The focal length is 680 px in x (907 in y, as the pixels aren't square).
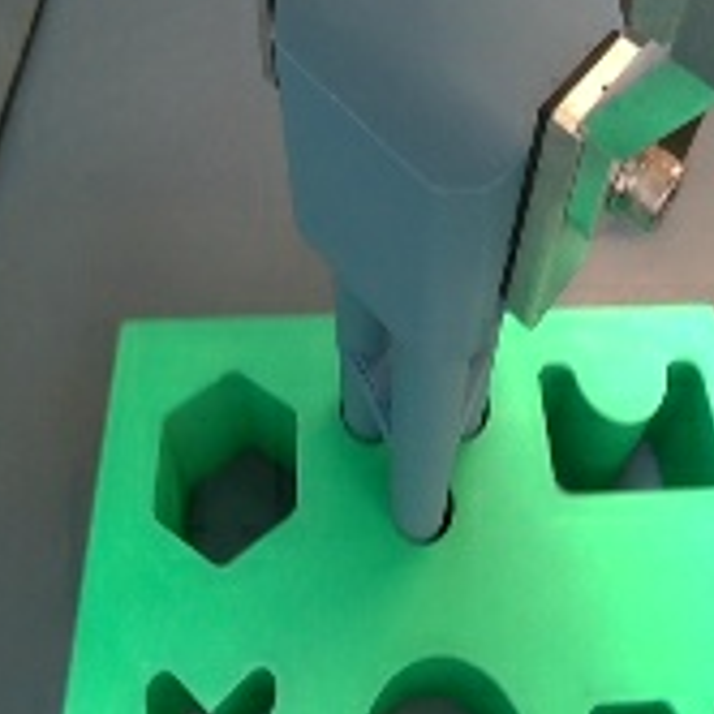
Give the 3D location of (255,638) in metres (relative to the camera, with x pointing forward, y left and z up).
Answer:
(0.213, 0.031, -0.065)

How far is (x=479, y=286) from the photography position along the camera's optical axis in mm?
137

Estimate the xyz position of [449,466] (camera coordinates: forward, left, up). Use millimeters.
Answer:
(194, -26, -23)

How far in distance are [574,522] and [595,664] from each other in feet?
0.111

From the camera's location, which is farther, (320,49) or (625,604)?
(625,604)

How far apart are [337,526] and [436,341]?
92 mm

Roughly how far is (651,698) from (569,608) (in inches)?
1.16

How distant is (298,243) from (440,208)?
0.708ft

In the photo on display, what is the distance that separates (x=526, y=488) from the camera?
0.231 m

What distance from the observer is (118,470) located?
233 millimetres

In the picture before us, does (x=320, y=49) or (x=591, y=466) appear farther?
(x=591, y=466)

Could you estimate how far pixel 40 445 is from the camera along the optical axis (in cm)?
29.0

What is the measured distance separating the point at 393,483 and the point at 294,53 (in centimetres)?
11.4

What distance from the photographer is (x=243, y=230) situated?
1.092 feet

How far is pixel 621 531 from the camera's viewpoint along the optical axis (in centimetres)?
22.6

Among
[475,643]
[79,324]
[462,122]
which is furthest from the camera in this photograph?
[79,324]

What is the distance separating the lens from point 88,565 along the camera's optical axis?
0.221 m

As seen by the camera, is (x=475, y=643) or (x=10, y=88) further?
(x=10, y=88)

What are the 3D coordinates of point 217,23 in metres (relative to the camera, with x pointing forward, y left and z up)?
(0.390, 0.083, 0.149)

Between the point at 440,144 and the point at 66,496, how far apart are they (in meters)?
0.222

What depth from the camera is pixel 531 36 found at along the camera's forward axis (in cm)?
12.7

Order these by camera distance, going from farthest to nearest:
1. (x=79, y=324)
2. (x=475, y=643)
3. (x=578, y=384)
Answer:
(x=79, y=324) → (x=578, y=384) → (x=475, y=643)

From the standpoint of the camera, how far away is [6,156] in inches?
13.83
